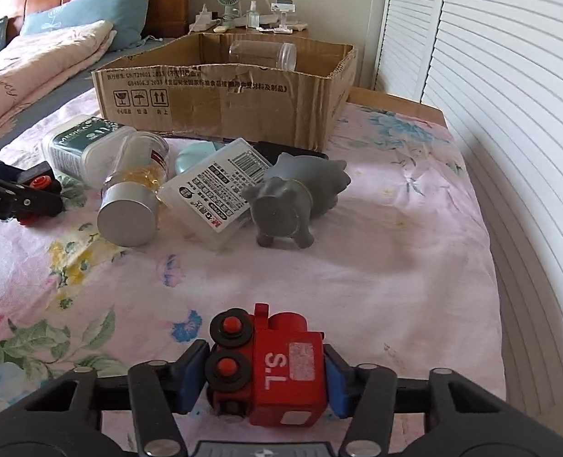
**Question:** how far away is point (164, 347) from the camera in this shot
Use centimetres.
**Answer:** Roughly 15.9 centimetres.

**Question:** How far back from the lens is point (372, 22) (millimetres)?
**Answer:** Roughly 1293 millimetres.

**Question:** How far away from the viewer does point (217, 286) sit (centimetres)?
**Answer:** Roughly 19.1 centimetres.

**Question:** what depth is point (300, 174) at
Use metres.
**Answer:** Roughly 0.215 metres.

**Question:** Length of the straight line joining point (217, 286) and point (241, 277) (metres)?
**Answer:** Roughly 0.015 metres.

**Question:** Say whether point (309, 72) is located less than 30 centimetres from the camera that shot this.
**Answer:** No.

